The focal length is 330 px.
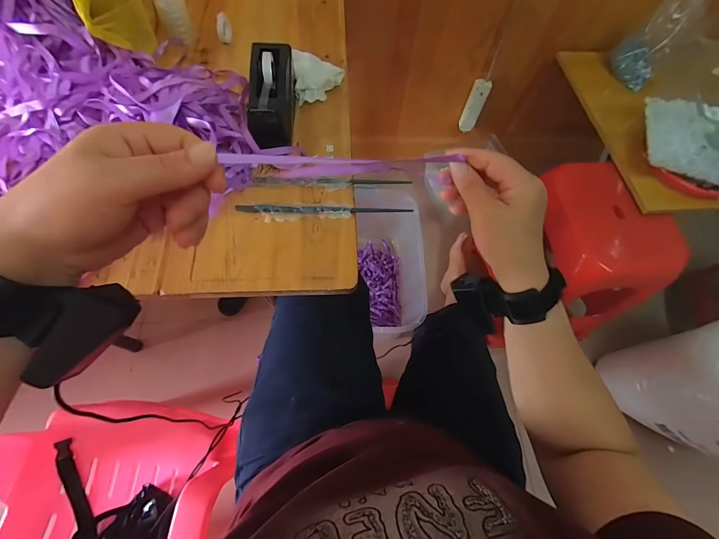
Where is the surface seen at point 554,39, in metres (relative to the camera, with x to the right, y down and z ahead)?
(0.616, -0.726, 1.033)

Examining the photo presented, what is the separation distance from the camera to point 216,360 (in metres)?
1.114

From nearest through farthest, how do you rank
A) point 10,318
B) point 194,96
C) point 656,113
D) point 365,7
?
point 10,318 → point 194,96 → point 656,113 → point 365,7

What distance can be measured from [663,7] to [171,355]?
179.9cm

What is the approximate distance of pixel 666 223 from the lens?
0.751 m

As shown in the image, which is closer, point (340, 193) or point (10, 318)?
point (10, 318)

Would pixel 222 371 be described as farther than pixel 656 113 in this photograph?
Yes

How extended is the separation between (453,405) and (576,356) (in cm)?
34.7

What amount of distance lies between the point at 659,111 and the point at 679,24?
30.8 centimetres

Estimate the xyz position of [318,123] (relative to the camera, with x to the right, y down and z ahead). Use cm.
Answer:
(-6.4, -23.1, 51.9)

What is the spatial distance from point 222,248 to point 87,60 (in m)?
0.324

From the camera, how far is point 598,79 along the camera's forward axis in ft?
3.469

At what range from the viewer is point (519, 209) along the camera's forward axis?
0.285 meters

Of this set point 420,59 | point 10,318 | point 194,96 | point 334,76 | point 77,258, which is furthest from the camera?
point 420,59

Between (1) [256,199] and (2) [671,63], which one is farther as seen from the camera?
(2) [671,63]

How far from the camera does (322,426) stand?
1.476 ft

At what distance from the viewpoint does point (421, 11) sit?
36.15 inches

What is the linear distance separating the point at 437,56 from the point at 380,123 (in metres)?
0.292

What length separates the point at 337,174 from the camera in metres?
0.475

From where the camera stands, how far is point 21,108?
422 millimetres

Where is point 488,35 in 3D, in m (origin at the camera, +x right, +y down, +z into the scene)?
(0.396, -0.720, 1.005)

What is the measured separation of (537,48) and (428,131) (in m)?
0.424

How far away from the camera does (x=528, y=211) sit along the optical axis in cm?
28.5
